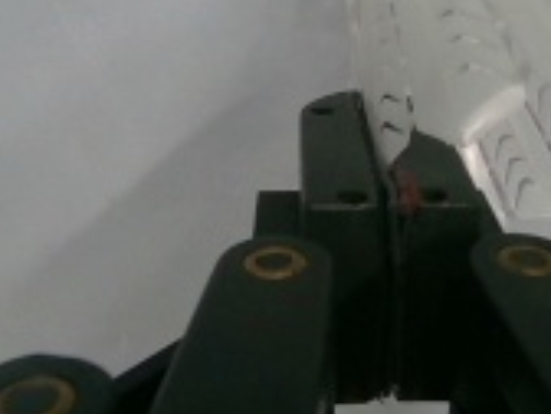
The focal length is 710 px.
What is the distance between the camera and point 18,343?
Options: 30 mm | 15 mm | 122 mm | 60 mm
122 mm
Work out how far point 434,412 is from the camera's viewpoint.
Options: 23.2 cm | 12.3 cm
12.3 cm
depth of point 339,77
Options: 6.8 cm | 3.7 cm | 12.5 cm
12.5 cm
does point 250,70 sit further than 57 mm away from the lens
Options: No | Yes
Yes
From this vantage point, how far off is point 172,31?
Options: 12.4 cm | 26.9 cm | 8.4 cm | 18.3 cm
12.4 cm
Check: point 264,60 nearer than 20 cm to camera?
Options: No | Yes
Yes
